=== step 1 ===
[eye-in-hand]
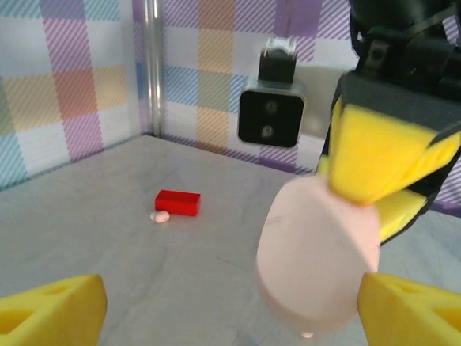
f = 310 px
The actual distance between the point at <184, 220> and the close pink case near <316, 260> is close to 0.366 m.
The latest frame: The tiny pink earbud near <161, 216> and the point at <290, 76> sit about 0.306 m from each other.
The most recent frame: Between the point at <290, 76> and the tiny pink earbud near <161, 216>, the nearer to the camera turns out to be the point at <290, 76>.
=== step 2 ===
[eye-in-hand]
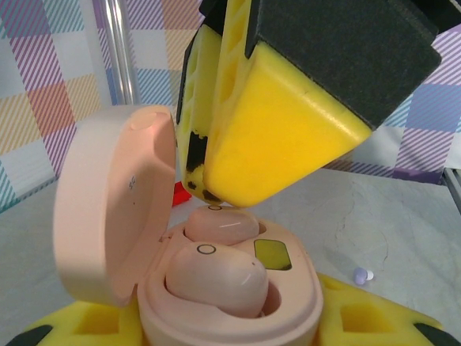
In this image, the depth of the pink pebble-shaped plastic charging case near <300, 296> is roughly 0.059 m.
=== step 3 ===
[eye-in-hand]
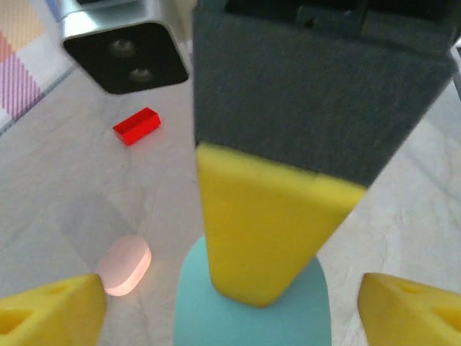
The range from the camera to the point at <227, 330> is 0.076 m.
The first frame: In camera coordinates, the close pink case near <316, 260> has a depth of 0.103 m.
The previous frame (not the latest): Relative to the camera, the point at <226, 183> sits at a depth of 0.080 m.
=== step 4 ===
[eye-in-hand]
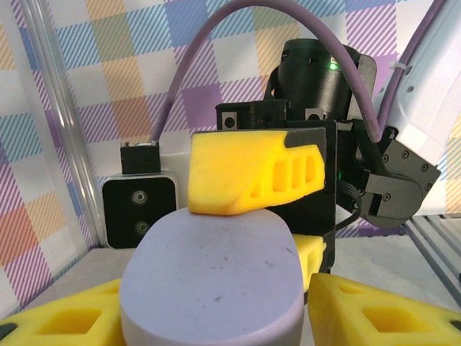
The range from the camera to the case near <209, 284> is 0.061 m.
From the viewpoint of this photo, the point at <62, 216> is 0.721 m away.
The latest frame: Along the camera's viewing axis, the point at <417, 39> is 0.257 m out.
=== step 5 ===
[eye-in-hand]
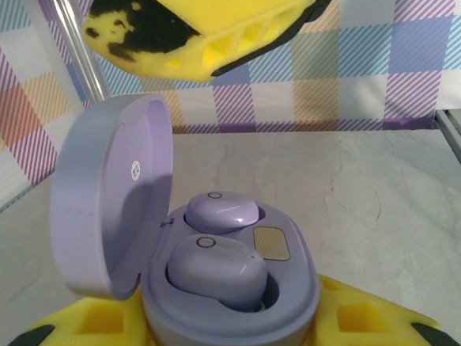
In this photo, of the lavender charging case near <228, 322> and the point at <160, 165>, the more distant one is the point at <160, 165>.
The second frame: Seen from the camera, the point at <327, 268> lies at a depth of 0.393 m.
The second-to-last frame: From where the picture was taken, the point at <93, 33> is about 0.685 m away.
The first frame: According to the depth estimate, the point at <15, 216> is 0.437 m from the camera.
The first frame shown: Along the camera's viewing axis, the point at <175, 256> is 0.385 m out.
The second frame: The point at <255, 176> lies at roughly 0.078 m from the camera.
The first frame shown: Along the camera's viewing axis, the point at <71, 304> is 0.072 m out.
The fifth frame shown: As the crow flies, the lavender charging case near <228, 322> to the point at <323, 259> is 0.308 m.
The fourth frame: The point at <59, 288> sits 0.610 m from the camera.
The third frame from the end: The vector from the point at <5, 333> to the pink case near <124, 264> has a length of 0.238 m.
